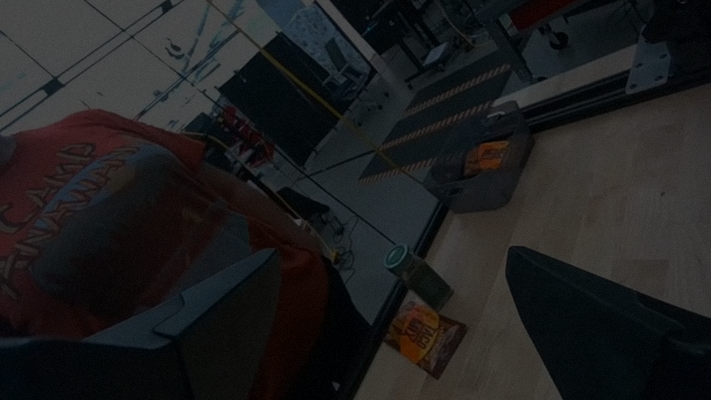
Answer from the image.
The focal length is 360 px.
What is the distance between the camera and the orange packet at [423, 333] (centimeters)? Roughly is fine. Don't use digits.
Fifty-one centimetres.
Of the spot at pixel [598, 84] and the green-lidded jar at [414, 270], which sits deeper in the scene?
The spot at pixel [598, 84].
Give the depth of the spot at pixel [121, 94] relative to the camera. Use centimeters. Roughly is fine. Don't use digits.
Three hundred eighty-nine centimetres.
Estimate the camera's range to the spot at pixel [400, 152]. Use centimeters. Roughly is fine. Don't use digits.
Three hundred fifty-one centimetres.
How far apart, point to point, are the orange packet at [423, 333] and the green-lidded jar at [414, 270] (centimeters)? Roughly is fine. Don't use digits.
Nine centimetres.
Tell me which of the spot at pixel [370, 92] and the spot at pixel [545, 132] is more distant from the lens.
The spot at pixel [370, 92].
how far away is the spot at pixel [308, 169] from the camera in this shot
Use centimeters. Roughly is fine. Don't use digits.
Five hundred fifty-five centimetres.
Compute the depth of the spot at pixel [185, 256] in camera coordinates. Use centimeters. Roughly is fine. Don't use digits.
Fifty-nine centimetres.
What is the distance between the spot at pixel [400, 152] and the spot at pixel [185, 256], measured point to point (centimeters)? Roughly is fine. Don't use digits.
Three hundred six centimetres.
